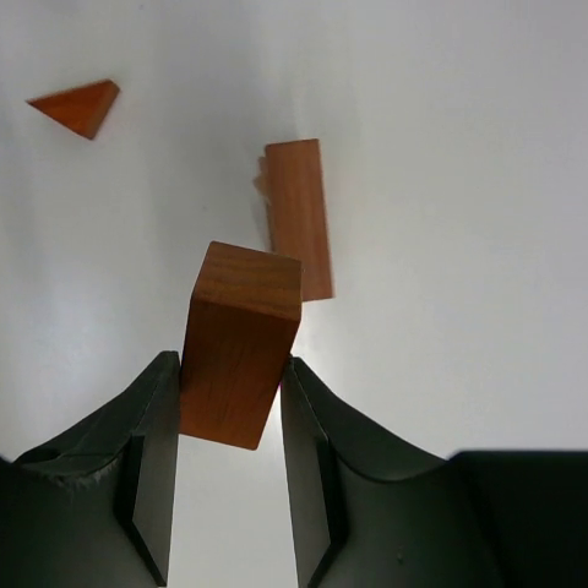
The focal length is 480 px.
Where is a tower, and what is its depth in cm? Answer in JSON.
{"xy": [299, 214], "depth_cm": 26.7}
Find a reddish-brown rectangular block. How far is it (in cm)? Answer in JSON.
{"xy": [235, 337], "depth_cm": 13.3}
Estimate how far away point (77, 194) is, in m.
0.35
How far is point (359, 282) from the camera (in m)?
0.36
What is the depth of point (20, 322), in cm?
37.2
